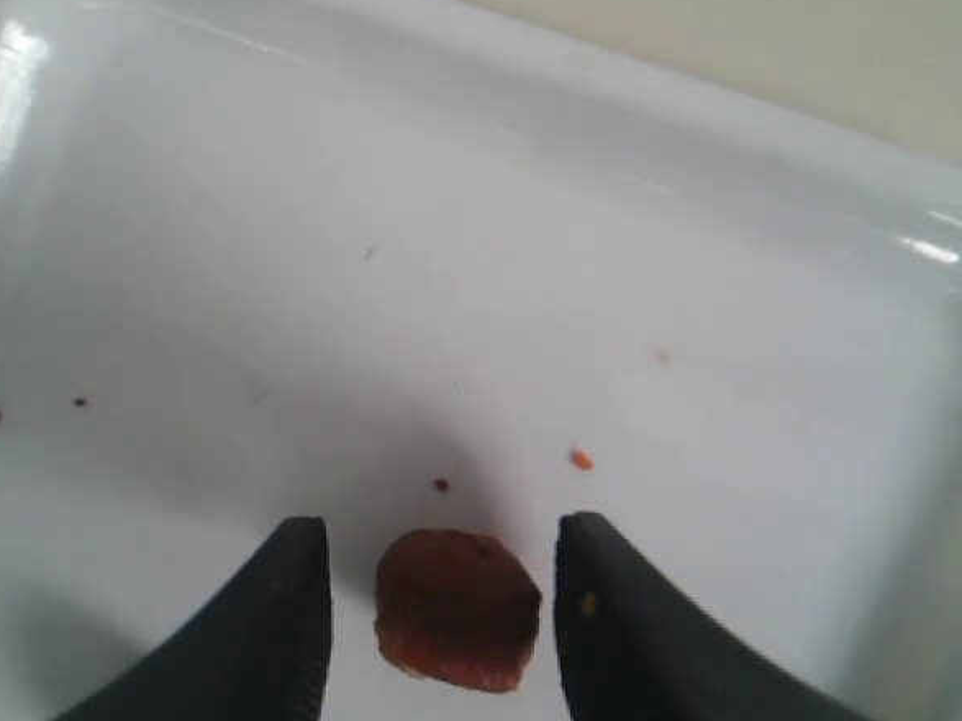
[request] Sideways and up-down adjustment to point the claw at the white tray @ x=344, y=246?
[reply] 1.7 cm left, 4.2 cm up
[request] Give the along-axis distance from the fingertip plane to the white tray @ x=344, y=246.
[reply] 3.6 cm
